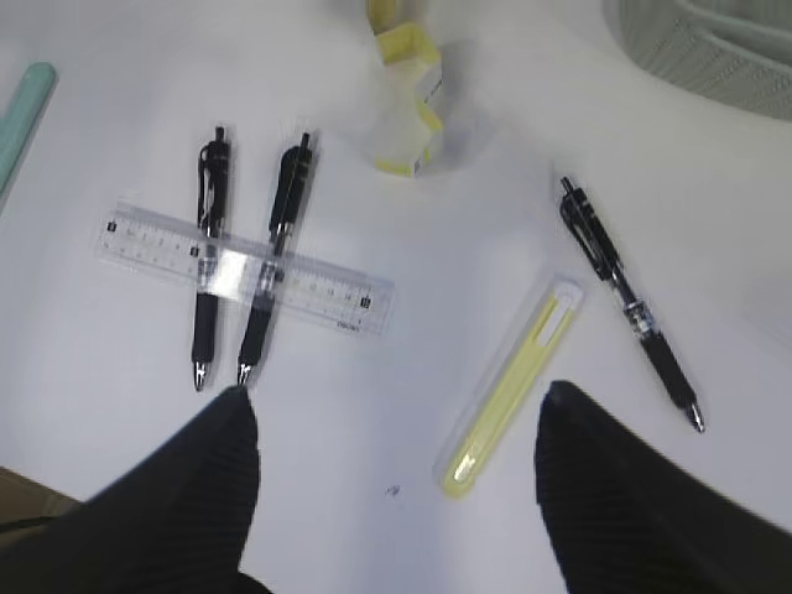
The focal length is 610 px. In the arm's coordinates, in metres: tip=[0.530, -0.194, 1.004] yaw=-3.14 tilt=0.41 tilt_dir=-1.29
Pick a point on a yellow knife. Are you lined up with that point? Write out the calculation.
Yellow knife: pixel (512, 386)
Going straight down, the gripper lands at: (430, 306)
Gap right in the image ≈ 0.044 m
Gap up in the image ≈ -0.042 m
Image right, in the arm's axes = (cos(yaw), sin(yaw)) = (cos(-3.14), sin(-3.14)) = (-1.000, -0.002)
Image up, in the arm's axes = (-sin(yaw), cos(yaw)) = (0.002, -1.000)
Move = gap right × image right + gap up × image up = 0.044 × (-1.000, -0.002) + (-0.042) × (0.002, -1.000) = (-0.044, 0.042) m
Target = tip + move = (0.530, -0.194) + (-0.044, 0.042) = (0.486, -0.152) m
Distance to move = √((-0.044)² + 0.042²) = 0.061 m
Lined up (within 0.02 m)? 0.061 ≥ 0.02, so no
